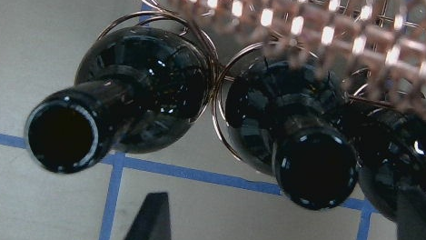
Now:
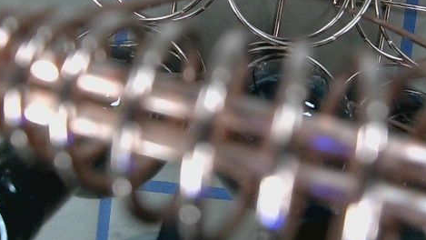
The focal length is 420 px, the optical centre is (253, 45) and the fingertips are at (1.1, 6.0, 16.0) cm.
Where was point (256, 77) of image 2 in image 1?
[268, 63]
